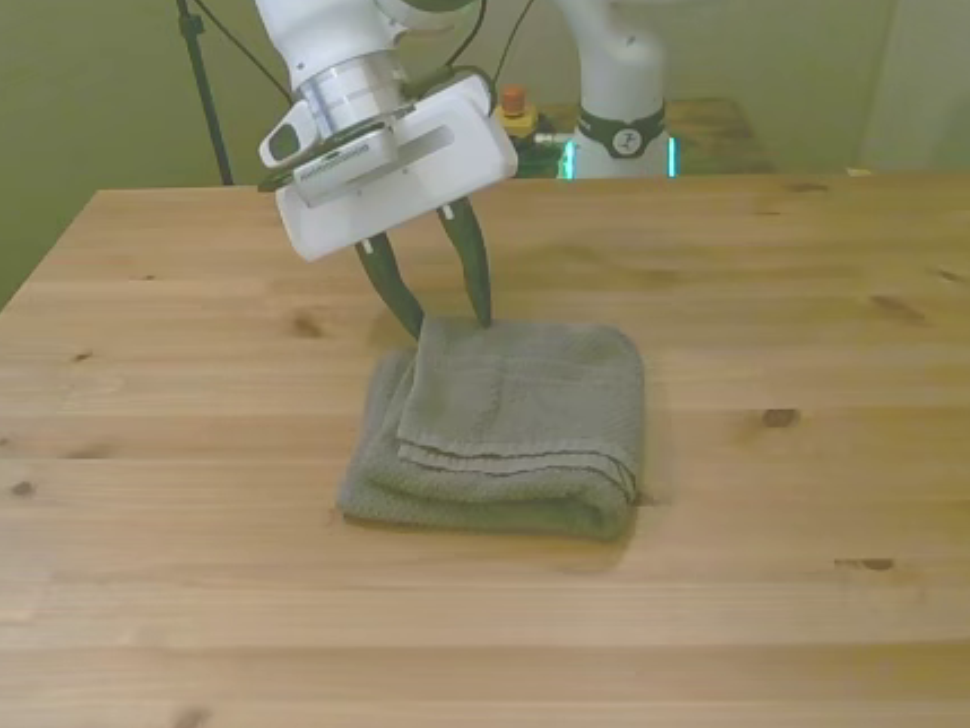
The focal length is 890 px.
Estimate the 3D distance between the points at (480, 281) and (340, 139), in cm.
15.3
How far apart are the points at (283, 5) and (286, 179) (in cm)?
13.6
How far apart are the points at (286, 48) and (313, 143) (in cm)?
7.4
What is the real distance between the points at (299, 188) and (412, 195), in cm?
10.0
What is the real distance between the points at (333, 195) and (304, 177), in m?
0.03
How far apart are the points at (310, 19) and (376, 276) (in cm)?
20.5
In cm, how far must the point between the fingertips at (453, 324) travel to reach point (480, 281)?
4.9
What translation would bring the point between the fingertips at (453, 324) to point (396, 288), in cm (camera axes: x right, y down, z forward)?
-4.6, -2.9, 0.3
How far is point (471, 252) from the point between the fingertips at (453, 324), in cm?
6.8
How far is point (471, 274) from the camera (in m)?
0.69
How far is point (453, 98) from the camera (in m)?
0.65
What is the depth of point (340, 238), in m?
0.71
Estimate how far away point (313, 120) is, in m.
0.67
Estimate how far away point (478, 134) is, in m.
0.65
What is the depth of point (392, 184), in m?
0.68
